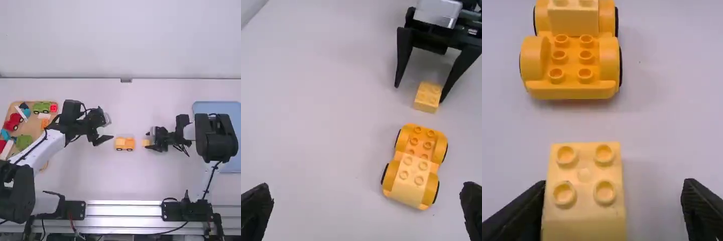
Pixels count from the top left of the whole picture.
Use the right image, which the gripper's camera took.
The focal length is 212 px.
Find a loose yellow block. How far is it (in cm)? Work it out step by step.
Position in the image: (585, 219)
Edges: (545, 191), (623, 191)
Apparent span = 623 - 545 = 78 px
Real span ≈ 3.1 cm
Distance = focal length · real span / apparent span = 212 · 3.1 / 78 = 8.4 cm
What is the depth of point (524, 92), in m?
0.140
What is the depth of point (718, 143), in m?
0.126
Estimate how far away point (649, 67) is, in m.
0.162
